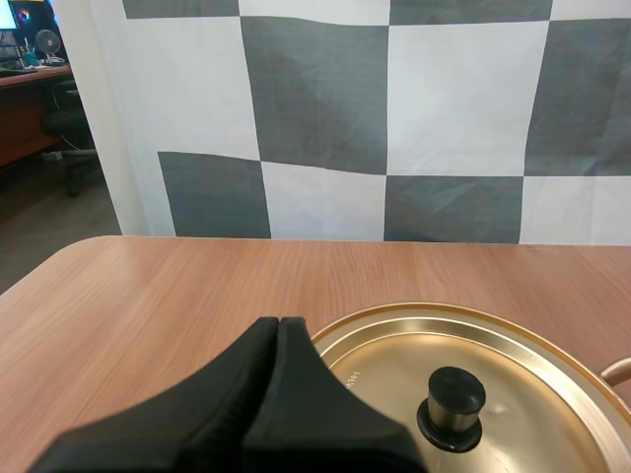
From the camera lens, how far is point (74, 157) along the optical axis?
2945mm

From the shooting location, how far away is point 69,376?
28.7 centimetres

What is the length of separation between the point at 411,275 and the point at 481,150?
0.163 m

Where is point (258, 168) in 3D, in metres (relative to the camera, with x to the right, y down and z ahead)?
(-0.079, -0.084, 0.477)

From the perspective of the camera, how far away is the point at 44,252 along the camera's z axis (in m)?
1.832

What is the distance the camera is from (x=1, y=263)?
1750 mm

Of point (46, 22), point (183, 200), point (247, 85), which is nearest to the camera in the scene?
point (247, 85)

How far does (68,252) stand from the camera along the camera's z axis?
447 mm

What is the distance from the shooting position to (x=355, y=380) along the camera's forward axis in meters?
0.203

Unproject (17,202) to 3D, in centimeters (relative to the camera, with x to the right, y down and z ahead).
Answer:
(-189.5, -20.6, 235.6)

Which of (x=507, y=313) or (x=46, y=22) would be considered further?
(x=46, y=22)

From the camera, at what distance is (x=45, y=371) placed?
29.3cm

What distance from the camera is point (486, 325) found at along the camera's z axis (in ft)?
0.744

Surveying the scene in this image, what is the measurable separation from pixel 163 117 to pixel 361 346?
408 mm

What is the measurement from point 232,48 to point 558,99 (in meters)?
0.351

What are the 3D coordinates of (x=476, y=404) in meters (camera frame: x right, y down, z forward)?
(0.061, 0.067, 0.152)

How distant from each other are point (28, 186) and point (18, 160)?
18.1 centimetres

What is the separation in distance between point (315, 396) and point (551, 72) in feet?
1.460

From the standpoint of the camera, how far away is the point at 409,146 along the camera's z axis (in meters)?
0.425

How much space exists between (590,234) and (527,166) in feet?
0.357

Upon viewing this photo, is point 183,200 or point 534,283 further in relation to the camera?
point 183,200

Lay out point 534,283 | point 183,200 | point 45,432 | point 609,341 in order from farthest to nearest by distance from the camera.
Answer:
point 183,200 → point 534,283 → point 609,341 → point 45,432

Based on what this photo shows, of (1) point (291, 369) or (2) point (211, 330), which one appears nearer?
(1) point (291, 369)
